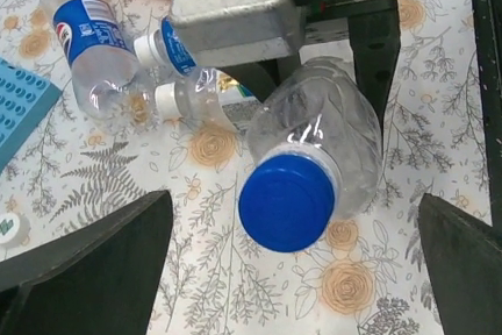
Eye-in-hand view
[request] If the labelled bottle at (x=205, y=95) is to end up where the blue cap at (x=287, y=198) is now, must it go right or left in the camera view?
[reply] right
[request] Plotting raw top-origin pixel (x, y) centers on a standard y-up chart, which point sits nearer the chart's bottom, the labelled bottle at (x=205, y=95) or the blue cap at (x=287, y=198)?
[reply] the labelled bottle
[request] Compared with the labelled bottle at (x=205, y=95), which side edge of the frame is the blue cap at (x=287, y=198) farther from, left or right?
[reply] left
